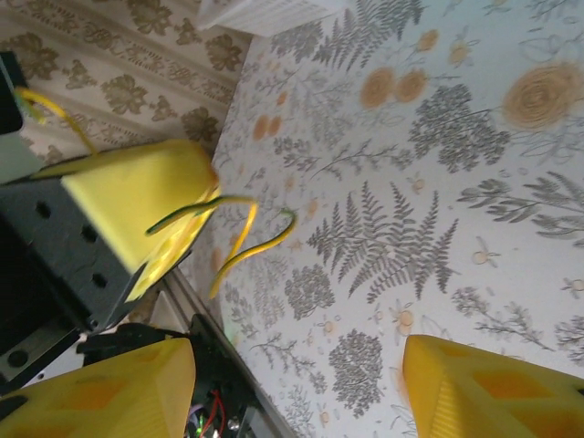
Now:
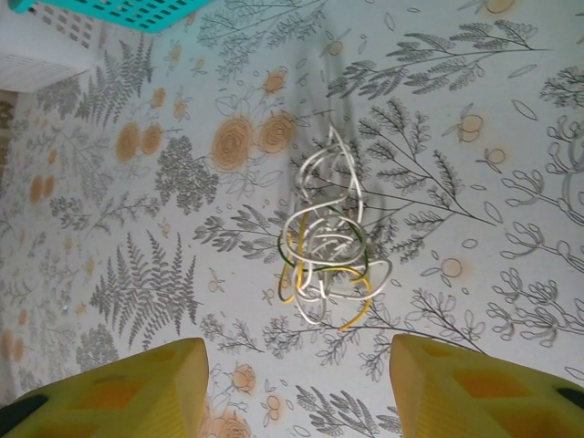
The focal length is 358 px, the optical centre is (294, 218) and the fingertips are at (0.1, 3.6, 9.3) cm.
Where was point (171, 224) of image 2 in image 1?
[426, 180]
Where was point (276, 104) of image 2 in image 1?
out of view
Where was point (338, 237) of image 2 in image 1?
out of view
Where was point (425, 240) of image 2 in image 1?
out of view
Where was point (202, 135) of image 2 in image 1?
[490, 84]
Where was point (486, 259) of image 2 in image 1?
out of view
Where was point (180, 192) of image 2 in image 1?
[445, 146]
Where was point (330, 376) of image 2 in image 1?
out of view
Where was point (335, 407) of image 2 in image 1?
out of view
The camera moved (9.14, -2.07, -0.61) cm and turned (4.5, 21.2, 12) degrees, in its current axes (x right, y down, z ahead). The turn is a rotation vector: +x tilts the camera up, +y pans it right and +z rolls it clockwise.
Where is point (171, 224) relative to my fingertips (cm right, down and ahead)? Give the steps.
Match in image 1: (426, 180)
Lens distortion: small
With the camera's turn undone = (426, 180) rotated by (-4.5, -21.2, -12) degrees = (281, 198)
Disparity in x = 281 − 171 = 110 px
Pixels from centre = 281 − 294 = -13 px
Depth = (focal length × move right − pixels from centre × move ahead) ÷ disparity = (358 × 9.14 − (-13) × (-0.61)) ÷ 110 = (3272.12 − 7.93) ÷ 110 = 3264.19 ÷ 110 = 29.7 cm
Right of the camera ≈ -10.3 cm
Down from the camera ≈ 0.4 cm
From the fingertips = (right, down, depth) − fingertips = (-10.3, 0.4, 29.7) − (0.1, 3.6, 9.3) = (-10.4, -3.2, 20.4) cm
Between the fingers? no
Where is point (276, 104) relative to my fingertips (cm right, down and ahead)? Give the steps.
Match in image 1: out of view, so can't triangulate
Depth ≈ 24.2 cm
Right of the camera = (x − centre x) × depth ÷ focal length = (276 − 294) × 24.2 ÷ 358 = -1.2 cm
Down from the camera = (y − centre y) × depth ÷ focal length = (104 − 218) × 24.2 ÷ 358 = -7.7 cm
From the fingertips = (right, down, depth) − fingertips = (-1.2, -7.7, 24.2) − (0.1, 3.6, 9.3) = (-1.3, -11.3, 14.9) cm
Between the fingers? no
